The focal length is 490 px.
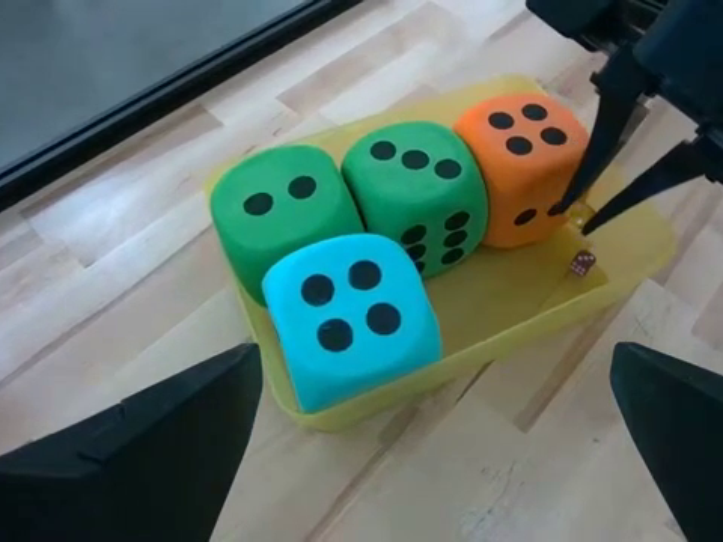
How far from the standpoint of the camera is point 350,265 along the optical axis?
0.255 meters

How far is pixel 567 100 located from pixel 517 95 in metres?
0.147

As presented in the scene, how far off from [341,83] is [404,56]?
0.242 feet

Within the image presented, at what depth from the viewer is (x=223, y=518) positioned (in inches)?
10.96

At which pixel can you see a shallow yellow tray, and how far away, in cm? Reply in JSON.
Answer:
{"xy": [618, 279], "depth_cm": 32.9}

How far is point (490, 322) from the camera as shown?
32.9cm

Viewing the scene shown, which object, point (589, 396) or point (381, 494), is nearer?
point (381, 494)

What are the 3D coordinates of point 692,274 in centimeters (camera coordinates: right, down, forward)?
(24.4, 0.3, 34.2)

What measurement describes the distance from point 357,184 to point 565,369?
0.180 metres

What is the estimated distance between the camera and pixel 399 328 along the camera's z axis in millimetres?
239

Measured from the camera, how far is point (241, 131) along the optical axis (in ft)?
1.441

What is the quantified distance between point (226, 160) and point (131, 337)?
0.546ft

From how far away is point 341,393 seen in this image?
23.8 centimetres

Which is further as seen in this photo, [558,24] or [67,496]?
[558,24]

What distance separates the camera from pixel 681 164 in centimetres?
22.7

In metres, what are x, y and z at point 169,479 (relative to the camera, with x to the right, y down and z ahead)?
(-0.028, 0.031, 0.073)

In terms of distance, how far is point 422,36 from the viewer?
0.499 metres
